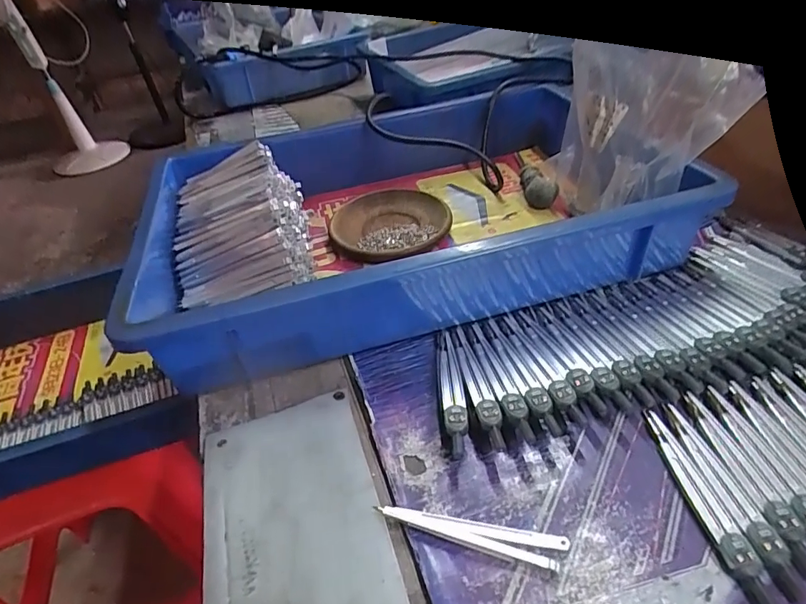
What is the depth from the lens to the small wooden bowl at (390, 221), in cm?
47.0
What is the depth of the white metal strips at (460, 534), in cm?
25.4
